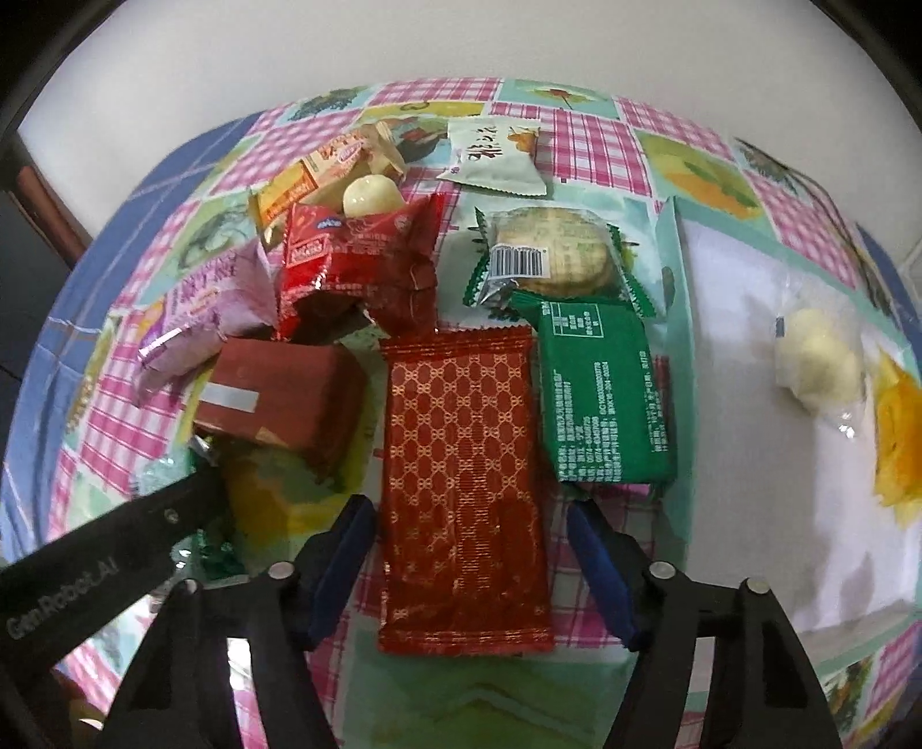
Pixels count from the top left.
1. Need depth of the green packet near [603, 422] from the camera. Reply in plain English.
The green packet near [603, 422] sits 107 mm from the camera.
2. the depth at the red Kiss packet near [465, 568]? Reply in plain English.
The scene depth at the red Kiss packet near [465, 568] is 109 mm.
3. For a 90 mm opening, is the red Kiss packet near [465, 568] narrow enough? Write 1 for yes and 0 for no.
1
